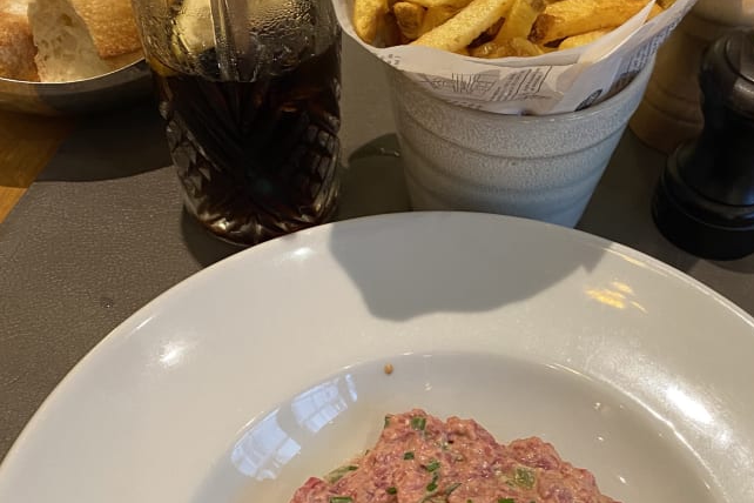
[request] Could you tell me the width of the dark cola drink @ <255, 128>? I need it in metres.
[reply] 0.067 metres
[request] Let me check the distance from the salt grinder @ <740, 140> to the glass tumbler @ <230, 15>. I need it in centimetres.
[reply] 16.5 centimetres
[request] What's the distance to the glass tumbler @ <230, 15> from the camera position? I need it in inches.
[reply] 13.0 inches
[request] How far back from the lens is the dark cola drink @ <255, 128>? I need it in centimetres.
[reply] 35.6 centimetres
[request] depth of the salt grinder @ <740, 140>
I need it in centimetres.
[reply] 37.8 centimetres
